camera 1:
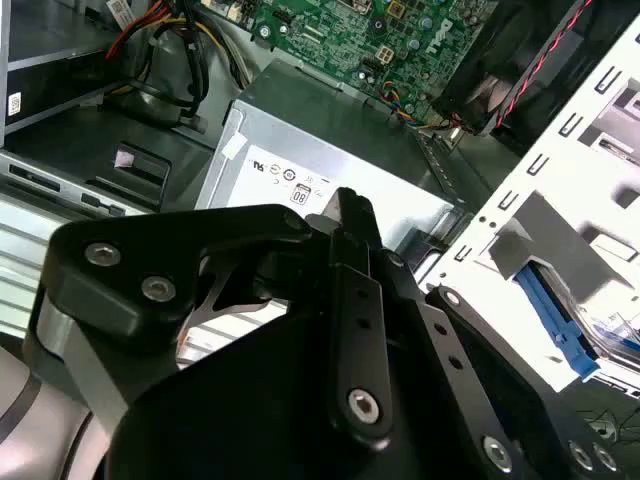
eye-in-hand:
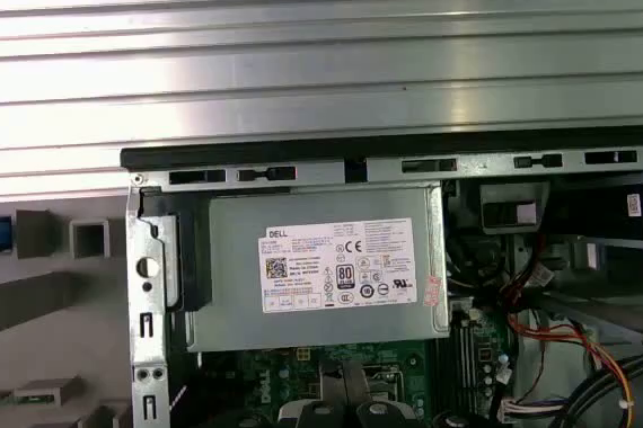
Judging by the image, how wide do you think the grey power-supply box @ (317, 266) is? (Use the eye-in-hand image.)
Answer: Around 76 mm, I'd say.
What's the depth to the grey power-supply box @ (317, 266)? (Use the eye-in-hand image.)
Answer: It's roughly 222 mm from the lens.
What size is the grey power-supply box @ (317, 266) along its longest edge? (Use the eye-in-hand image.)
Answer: Estimated 116 mm.
